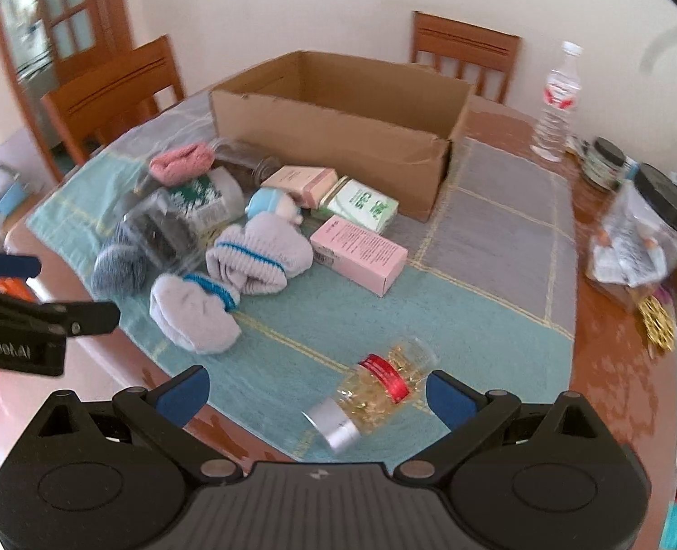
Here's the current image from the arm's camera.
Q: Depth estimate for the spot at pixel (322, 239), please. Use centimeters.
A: I'd say 29.7 centimeters.
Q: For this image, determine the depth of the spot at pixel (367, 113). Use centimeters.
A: Around 50.8 centimeters.
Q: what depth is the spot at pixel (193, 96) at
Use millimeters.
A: Roughly 611 millimeters.
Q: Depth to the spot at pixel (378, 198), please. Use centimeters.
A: 31.8 centimeters.
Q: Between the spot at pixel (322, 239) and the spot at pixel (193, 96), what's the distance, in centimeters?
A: Around 56.4 centimeters, point to point.
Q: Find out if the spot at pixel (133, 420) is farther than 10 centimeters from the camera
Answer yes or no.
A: no
